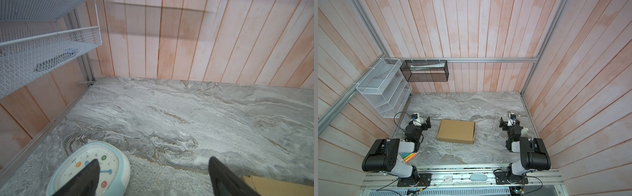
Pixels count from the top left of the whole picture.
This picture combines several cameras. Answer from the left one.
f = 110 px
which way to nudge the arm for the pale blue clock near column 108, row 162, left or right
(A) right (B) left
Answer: (B)
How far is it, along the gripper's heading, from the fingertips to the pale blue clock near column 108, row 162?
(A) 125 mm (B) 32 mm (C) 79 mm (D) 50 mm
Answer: (D)
